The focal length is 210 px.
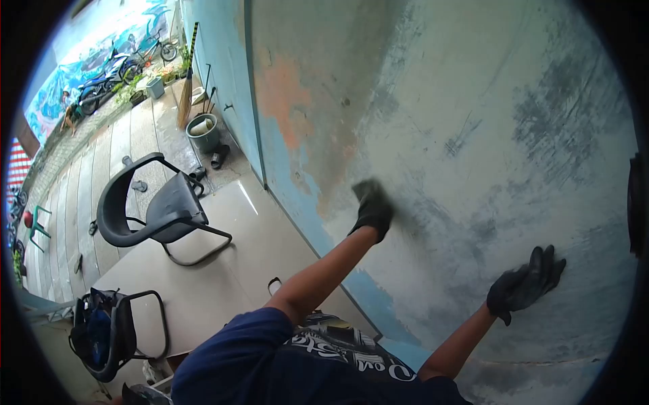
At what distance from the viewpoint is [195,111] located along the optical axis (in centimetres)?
195.9

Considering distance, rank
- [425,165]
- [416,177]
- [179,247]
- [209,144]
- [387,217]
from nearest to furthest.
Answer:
[425,165], [416,177], [387,217], [179,247], [209,144]

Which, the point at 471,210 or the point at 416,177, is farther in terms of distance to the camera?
the point at 416,177

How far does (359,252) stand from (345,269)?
0.147ft

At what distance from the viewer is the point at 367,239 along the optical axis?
410 mm

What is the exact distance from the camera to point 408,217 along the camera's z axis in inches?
19.01

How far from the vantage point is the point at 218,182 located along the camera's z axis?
1.624m

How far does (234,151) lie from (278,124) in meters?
1.152

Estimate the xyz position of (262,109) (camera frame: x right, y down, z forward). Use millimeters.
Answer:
(-310, -465, 904)

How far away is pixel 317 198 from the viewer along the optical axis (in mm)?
903

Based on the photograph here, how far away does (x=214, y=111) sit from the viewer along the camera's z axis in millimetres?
1927

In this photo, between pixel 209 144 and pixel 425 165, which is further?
pixel 209 144

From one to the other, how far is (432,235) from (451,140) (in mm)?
237

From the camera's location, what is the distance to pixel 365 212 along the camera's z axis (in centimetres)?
45.3

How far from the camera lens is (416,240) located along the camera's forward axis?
49.8cm

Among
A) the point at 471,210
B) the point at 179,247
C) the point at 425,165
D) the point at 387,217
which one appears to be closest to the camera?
the point at 471,210

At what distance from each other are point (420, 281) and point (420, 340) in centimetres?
52.1

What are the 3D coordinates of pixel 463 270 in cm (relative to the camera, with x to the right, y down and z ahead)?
(31.9, 15.3, 39.2)

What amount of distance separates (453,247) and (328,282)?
0.926 ft

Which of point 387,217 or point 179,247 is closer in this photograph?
point 387,217

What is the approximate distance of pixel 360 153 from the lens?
0.508 m

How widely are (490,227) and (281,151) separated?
3.030 feet

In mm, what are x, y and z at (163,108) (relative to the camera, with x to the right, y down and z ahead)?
(-2246, -1328, 1968)
